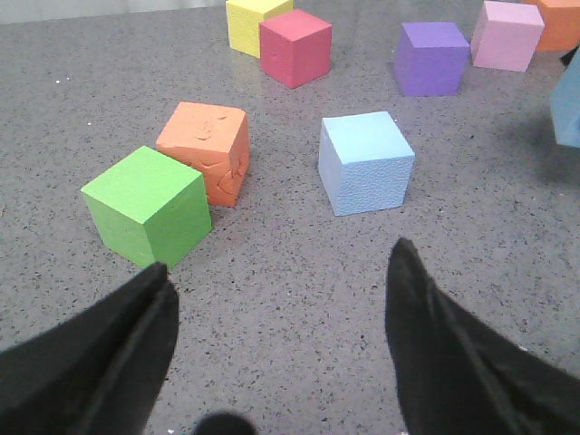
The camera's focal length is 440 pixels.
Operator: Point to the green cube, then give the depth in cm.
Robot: <149, 204>, 30.1 centimeters
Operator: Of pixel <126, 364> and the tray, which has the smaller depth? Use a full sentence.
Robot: No tray in view, so I can't say.
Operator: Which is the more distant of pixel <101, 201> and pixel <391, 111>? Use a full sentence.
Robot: Of pixel <101, 201> and pixel <391, 111>, the more distant from the viewpoint is pixel <391, 111>.
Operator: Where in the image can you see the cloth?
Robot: I don't see any cloth in this image.
